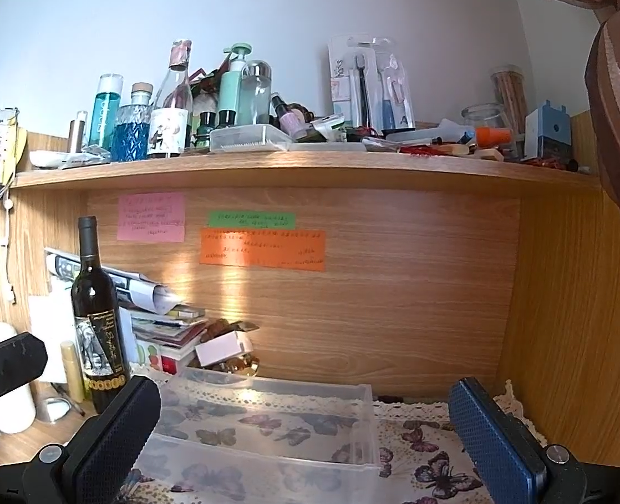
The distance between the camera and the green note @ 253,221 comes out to 0.534 m.
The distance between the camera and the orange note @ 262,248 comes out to 0.537 m.
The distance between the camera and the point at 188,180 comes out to 0.425 m.
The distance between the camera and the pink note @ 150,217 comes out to 0.555 m.
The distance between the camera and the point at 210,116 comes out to 0.406 m.
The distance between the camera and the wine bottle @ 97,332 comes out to 0.383 m.
